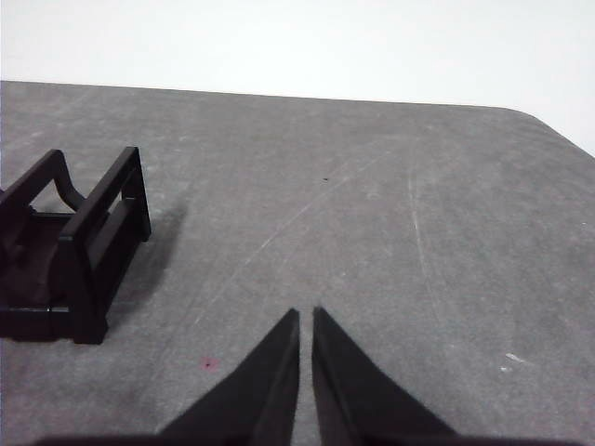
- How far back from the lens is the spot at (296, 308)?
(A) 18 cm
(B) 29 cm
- B
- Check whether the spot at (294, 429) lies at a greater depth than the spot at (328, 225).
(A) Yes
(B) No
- B
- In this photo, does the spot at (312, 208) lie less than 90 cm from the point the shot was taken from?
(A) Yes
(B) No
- A
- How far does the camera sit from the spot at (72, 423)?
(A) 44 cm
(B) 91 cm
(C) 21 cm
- C
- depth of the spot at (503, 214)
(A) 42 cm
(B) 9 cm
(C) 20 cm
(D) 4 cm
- A
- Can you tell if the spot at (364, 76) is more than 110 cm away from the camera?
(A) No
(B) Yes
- A
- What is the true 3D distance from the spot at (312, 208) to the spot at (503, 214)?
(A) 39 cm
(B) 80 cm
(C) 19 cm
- C
